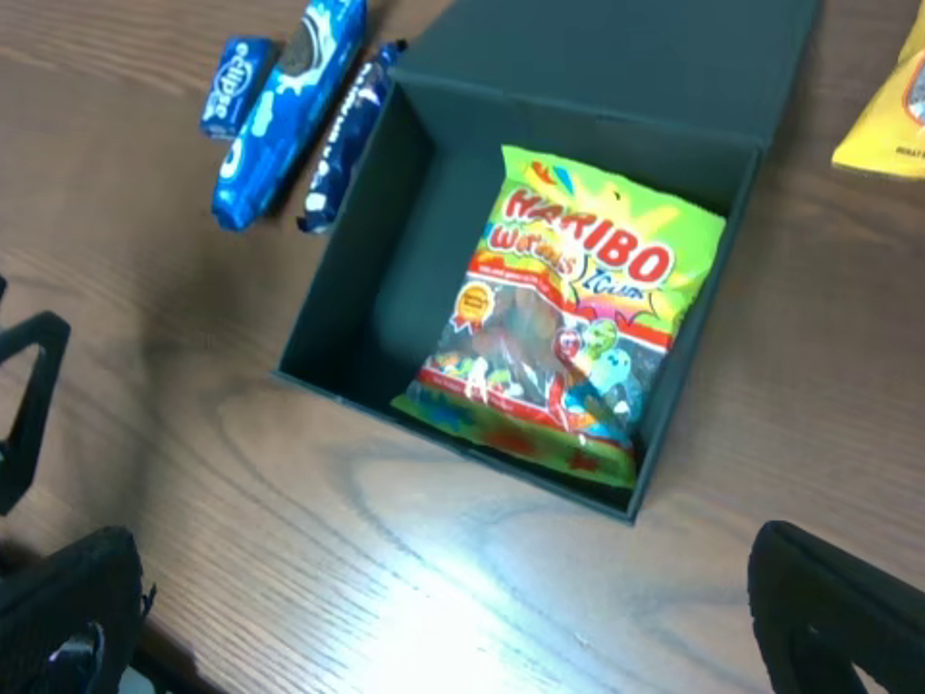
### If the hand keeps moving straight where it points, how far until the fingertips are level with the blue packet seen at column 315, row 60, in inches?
15.5 in.

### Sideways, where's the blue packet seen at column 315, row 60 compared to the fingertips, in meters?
Left by 0.085 m.

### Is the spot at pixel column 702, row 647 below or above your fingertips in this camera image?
Below.

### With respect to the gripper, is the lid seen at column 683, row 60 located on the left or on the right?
Right.

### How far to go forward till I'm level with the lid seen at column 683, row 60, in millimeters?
283 mm.

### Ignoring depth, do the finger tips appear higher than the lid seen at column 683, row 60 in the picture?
No.

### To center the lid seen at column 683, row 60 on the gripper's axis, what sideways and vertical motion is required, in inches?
Right by 5.0 in / up by 2.8 in.

